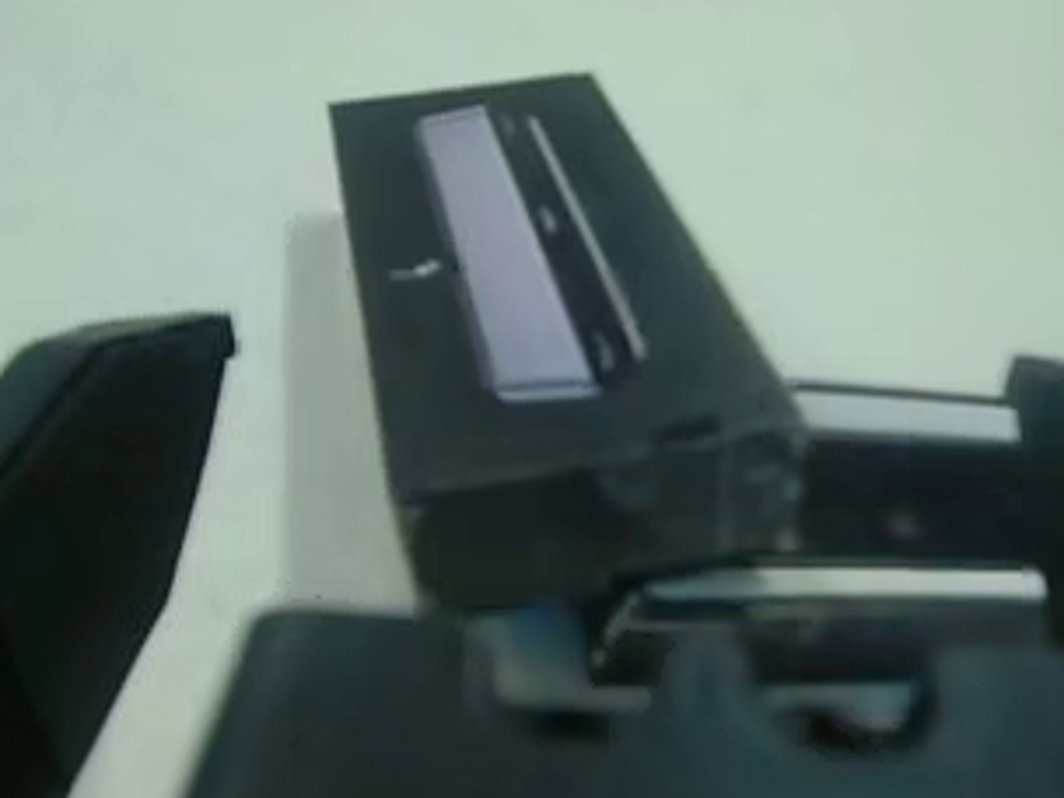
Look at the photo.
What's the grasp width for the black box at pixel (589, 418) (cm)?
The black box at pixel (589, 418): about 5.3 centimeters.
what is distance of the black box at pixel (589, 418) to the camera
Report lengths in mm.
That's 137 millimeters.
